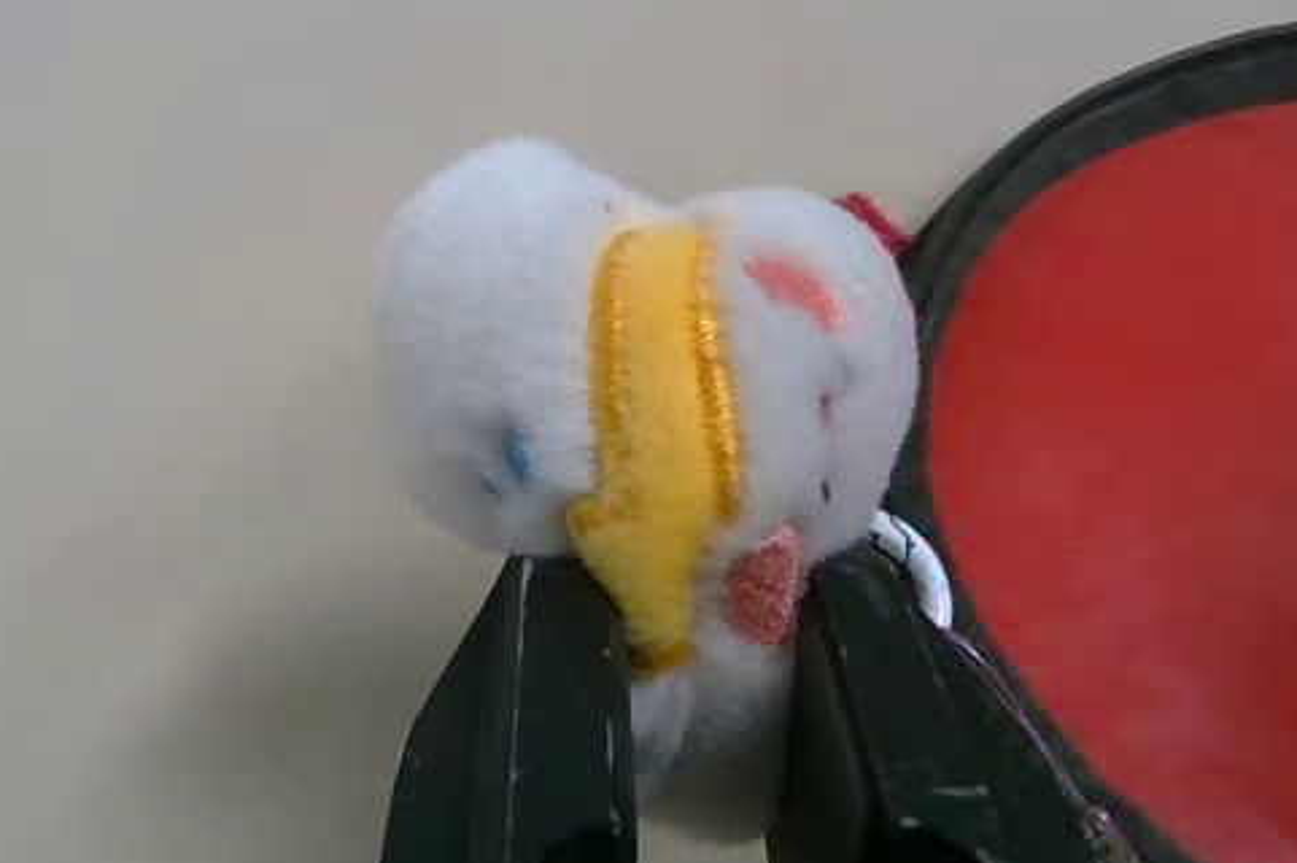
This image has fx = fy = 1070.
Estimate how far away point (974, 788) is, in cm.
6.3
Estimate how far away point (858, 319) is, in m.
0.081
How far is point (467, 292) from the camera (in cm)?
7.8
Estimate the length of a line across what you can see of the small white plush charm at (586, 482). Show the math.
Physical span ≈ 3.6 cm
Endpoints: (397, 447), (860, 534)
Span in the image = √((860 − 397)² + (534 − 447)²) = 471 px
